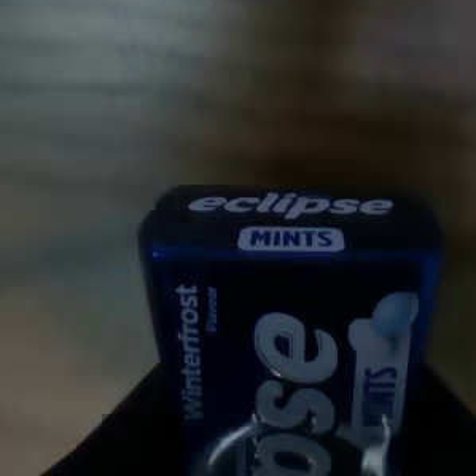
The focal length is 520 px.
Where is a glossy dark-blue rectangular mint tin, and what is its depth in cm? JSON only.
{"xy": [293, 287], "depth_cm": 6.1}
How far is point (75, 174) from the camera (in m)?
0.102
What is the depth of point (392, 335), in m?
0.063
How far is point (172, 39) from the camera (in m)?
0.095
